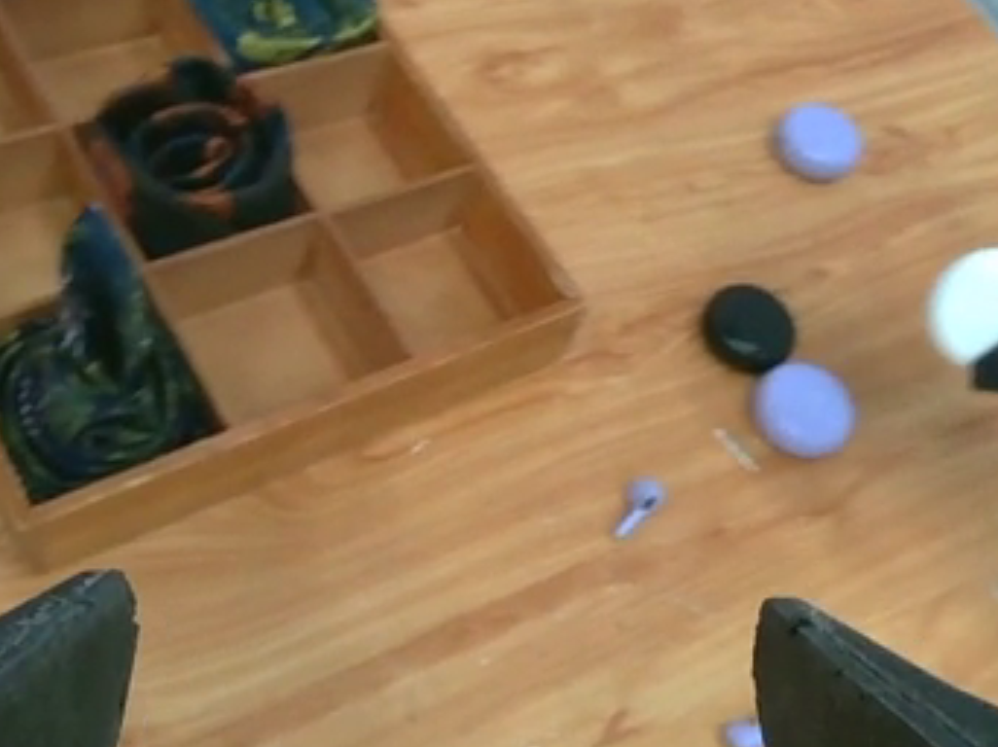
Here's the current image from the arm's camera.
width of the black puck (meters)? approx. 0.047 m
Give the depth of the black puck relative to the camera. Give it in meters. approx. 0.563 m
